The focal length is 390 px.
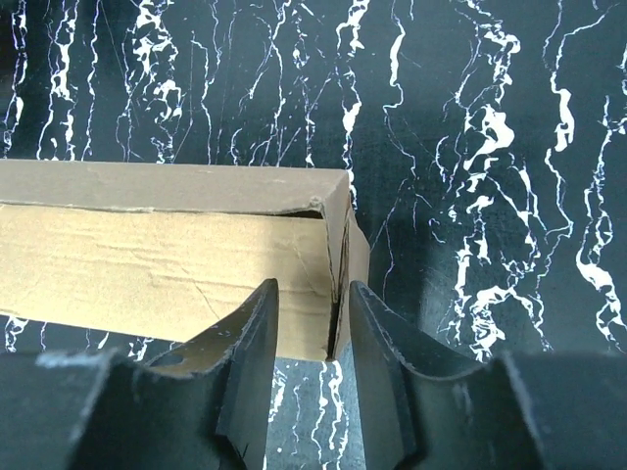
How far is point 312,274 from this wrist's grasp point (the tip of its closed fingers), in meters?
0.011

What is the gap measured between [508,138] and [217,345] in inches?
12.49

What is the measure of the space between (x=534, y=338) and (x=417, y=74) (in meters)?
0.243

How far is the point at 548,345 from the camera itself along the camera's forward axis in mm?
303

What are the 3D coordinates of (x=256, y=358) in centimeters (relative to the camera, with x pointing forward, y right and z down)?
(9.3, -1.5, 2.9)

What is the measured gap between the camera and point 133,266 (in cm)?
17.7

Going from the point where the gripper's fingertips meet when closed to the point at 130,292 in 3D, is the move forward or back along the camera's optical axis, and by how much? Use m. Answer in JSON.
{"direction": "forward", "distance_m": 0.027}

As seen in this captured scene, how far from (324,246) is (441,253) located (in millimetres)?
194

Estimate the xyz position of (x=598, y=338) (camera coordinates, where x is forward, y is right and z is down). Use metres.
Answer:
(0.297, 0.220, 0.078)

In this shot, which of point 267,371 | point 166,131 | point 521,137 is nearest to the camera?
point 267,371

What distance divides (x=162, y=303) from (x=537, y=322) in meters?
0.283

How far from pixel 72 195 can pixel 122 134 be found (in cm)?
25.5

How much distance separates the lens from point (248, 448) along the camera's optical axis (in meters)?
0.083

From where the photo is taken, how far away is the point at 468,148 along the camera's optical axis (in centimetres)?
32.6

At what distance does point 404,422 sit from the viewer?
5.5 cm

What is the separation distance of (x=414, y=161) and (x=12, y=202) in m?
0.281

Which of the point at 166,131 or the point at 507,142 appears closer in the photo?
the point at 507,142

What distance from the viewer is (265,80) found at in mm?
366

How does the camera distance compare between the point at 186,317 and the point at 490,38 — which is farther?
the point at 490,38

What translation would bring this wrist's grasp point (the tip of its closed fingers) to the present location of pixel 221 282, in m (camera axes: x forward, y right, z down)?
(0.019, -0.040, 0.000)

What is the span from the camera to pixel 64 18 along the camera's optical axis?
0.417m

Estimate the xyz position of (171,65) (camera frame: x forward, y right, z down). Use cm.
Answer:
(38.7, -14.8, -17.7)

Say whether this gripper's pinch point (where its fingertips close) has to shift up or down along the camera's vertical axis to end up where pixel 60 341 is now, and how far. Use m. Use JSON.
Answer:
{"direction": "down", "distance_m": 0.085}

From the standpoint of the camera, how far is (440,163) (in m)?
0.329

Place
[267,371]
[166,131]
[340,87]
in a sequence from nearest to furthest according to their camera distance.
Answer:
[267,371] < [340,87] < [166,131]

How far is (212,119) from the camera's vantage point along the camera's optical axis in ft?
1.226
